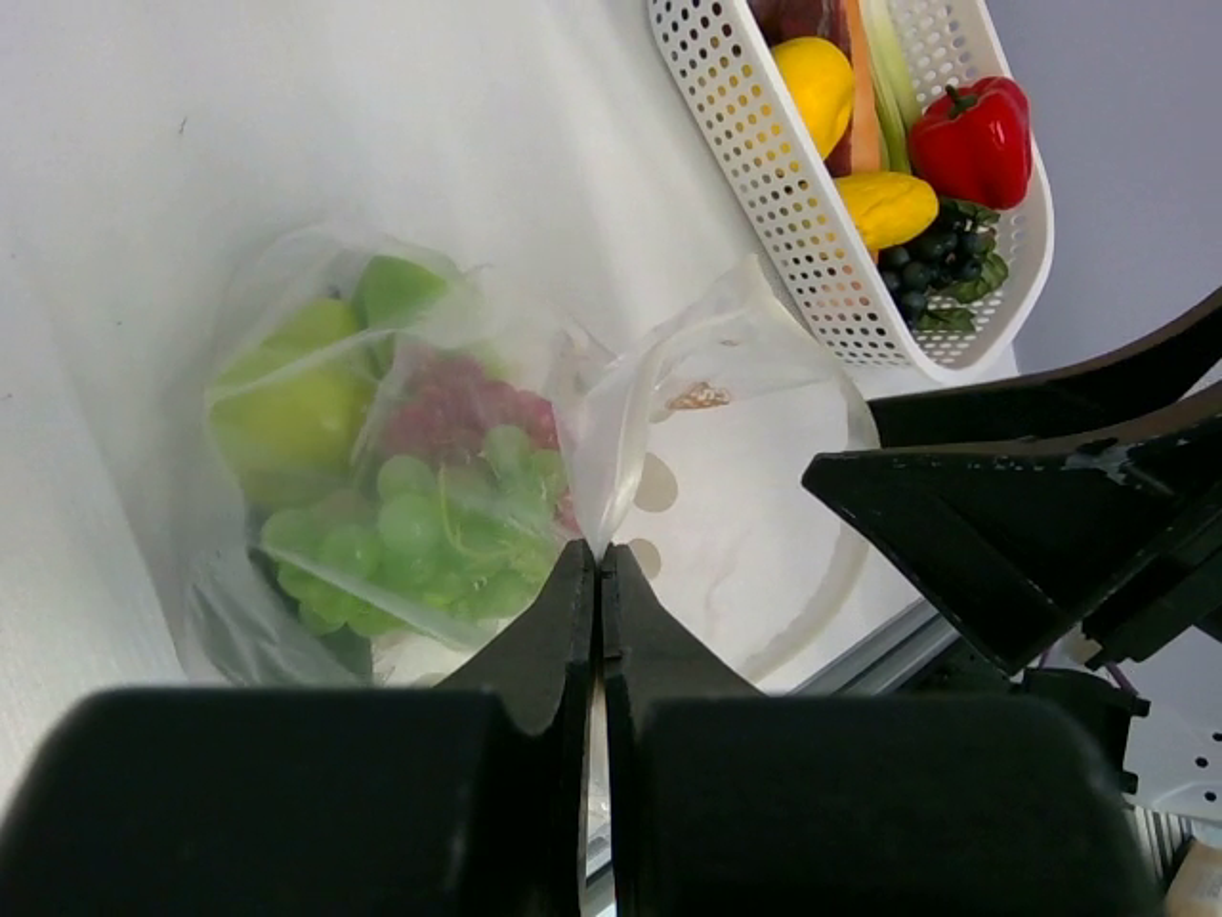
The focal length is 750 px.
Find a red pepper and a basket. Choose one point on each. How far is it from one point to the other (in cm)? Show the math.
Red pepper: at (969, 144), depth ≈ 50.3 cm
Basket: at (711, 39), depth ≈ 41.1 cm
Difference in the image plane ≈ 18.9 cm
Depth difference = 50.3 − 41.1 = 9.2 cm
Distance = √(difference in the image plane² + depth difference²) = √(18.9² + 9.2²) = 21.0 cm
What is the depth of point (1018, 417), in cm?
25.6
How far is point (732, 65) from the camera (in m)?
0.411
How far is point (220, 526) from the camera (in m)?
0.301
